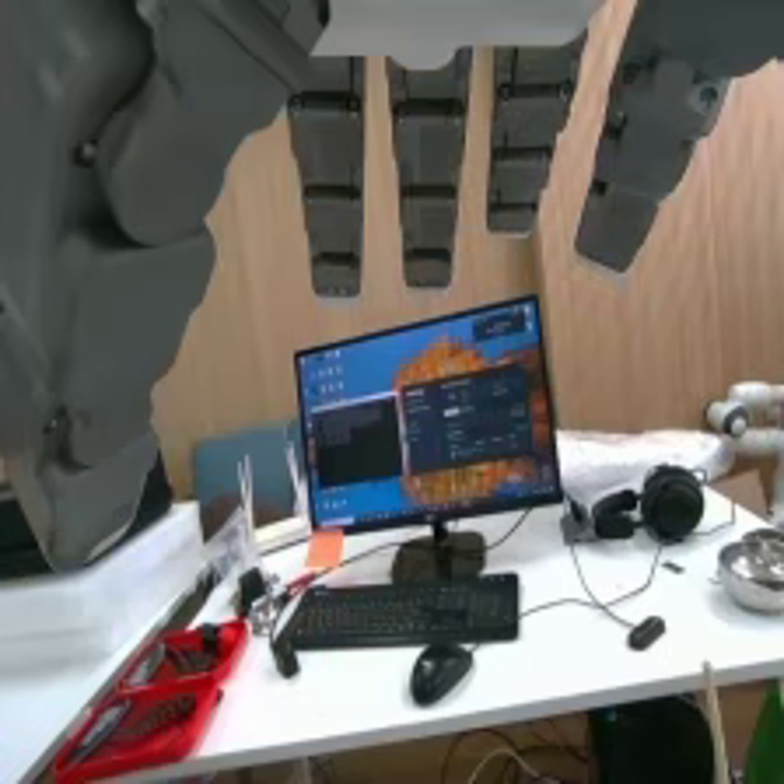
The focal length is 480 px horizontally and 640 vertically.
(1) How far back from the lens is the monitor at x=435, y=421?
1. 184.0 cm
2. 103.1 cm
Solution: 2
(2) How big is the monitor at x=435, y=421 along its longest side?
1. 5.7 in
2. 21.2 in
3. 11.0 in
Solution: 2
